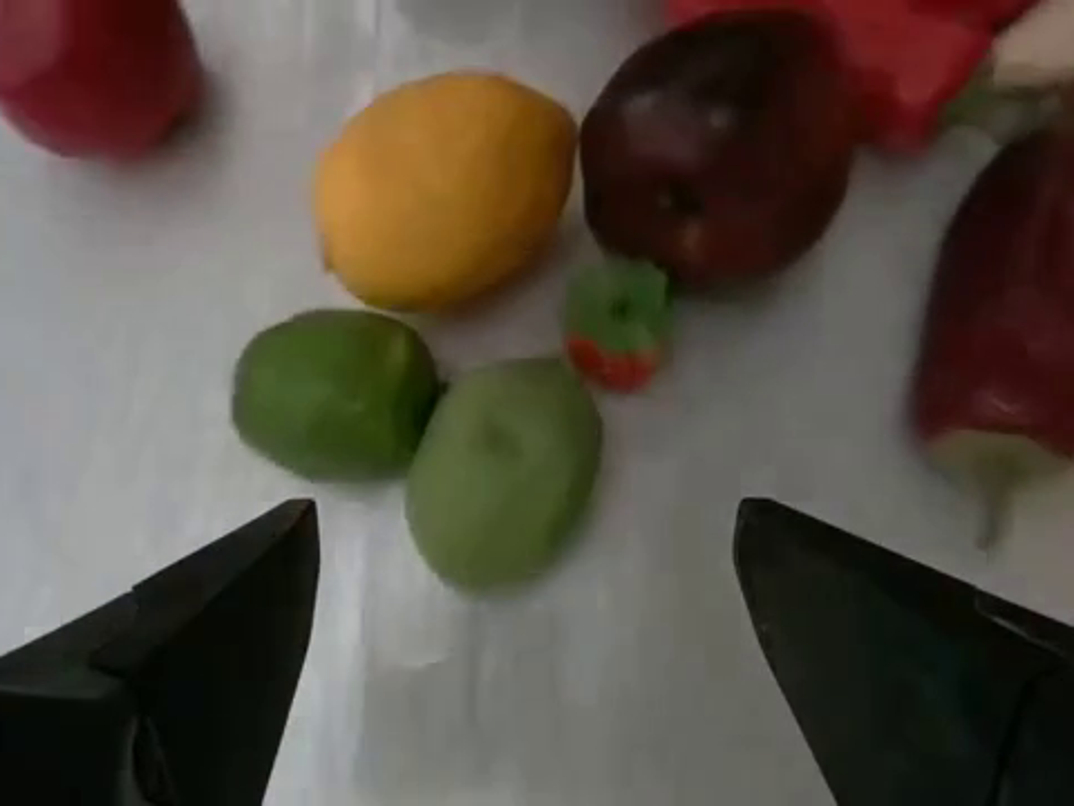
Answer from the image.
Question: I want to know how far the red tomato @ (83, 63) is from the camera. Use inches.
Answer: about 8.3in

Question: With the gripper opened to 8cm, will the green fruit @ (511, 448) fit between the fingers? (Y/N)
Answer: Y

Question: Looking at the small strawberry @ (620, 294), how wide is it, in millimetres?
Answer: about 26mm

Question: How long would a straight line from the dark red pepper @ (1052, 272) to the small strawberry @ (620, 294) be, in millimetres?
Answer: about 100mm

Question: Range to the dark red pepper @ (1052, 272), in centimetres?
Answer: about 16.8cm

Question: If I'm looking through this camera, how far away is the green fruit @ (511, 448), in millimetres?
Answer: about 162mm

